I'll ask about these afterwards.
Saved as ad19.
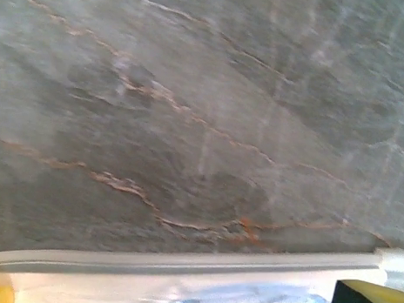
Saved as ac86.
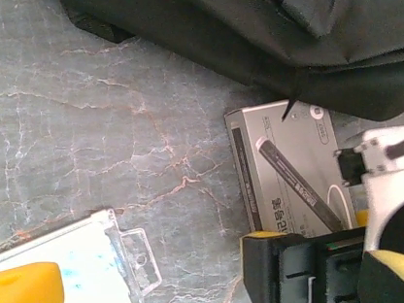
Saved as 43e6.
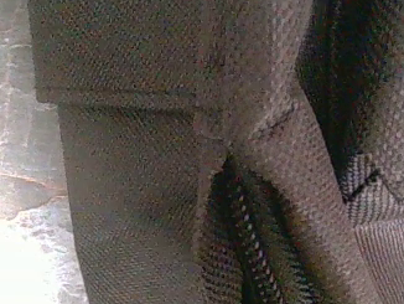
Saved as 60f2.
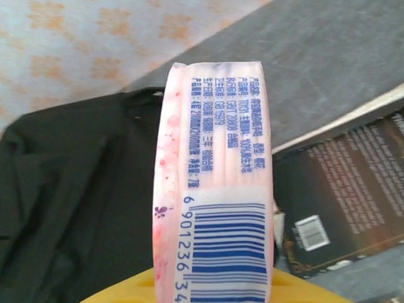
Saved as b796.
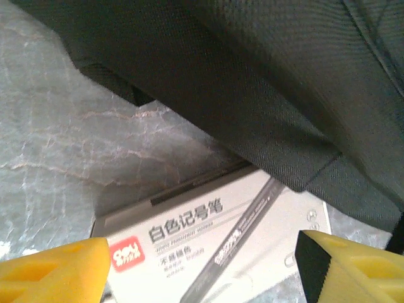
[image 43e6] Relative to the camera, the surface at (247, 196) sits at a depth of 0.08 m.
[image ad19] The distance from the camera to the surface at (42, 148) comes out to 0.09 m.
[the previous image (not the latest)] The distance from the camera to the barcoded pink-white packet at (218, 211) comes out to 0.06 m.
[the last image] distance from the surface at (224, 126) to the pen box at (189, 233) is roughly 0.06 m
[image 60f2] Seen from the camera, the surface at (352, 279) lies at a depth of 0.31 m.
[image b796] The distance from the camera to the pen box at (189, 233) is 0.14 m.
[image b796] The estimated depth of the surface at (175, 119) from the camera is 0.16 m.
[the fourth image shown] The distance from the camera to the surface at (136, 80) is 0.61 m.
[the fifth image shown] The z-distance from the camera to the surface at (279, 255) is 0.17 m.
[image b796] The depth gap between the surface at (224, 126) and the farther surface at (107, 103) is 0.02 m.
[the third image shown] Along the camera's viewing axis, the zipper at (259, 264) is 0.08 m out.
